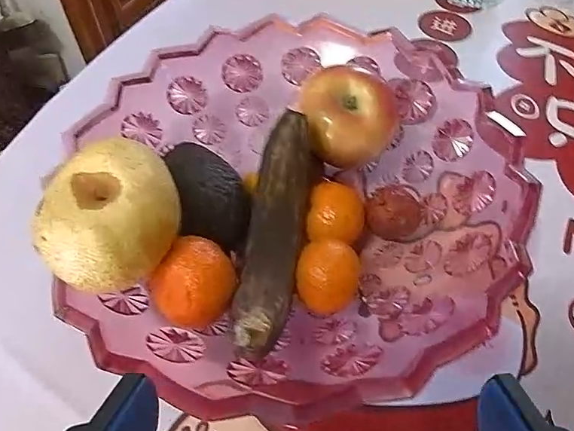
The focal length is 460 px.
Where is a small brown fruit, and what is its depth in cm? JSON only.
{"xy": [392, 213], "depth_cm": 26.0}
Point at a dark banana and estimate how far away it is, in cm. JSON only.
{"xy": [273, 229], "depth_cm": 24.1}
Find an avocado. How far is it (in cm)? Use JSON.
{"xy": [206, 194], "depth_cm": 23.9}
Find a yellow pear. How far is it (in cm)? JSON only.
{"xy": [105, 213], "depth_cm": 17.7}
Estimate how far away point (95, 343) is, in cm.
18.8
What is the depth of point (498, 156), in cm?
24.7
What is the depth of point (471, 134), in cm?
26.5
